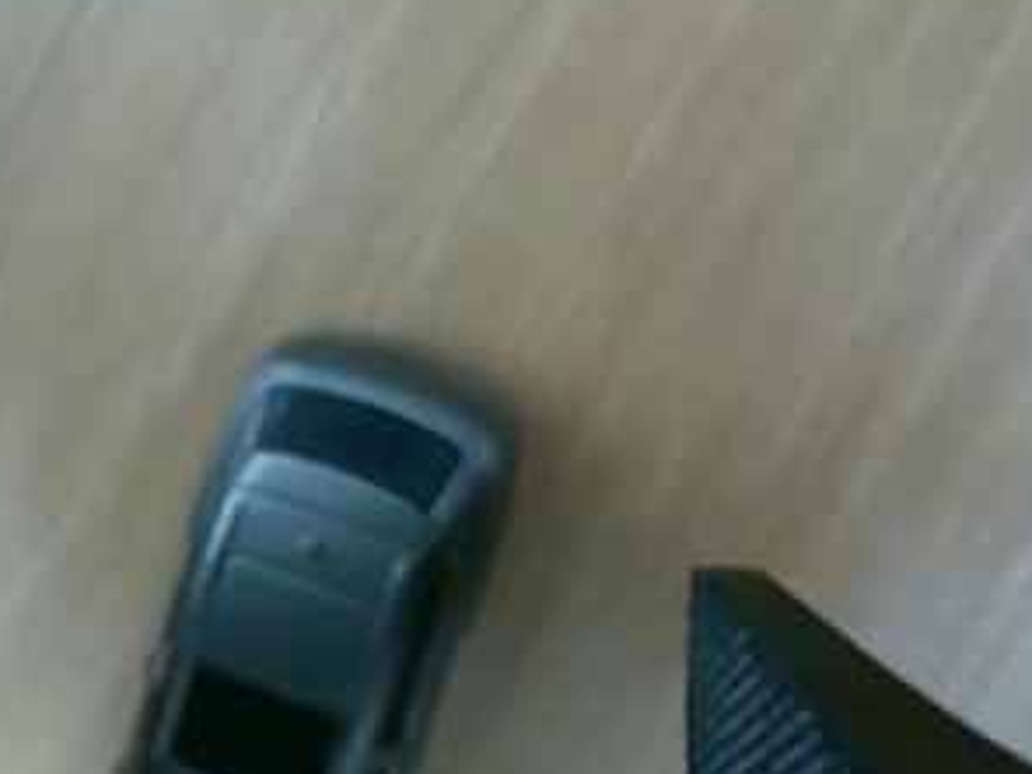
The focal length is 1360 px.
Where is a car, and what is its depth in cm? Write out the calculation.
Position in the image: (344, 523)
Endpoints: (164, 644), (426, 731)
Span in pixels = sqrt((426 - 164)^2 + (731 - 644)^2) = 276 px
Physical span ≈ 2.5 cm
Depth = focal length * physical span / span in pixels = 1360 * 2.5 / 276 = 12.3 cm
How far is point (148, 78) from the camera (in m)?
0.129
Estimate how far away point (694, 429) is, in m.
0.128
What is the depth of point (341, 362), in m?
0.125
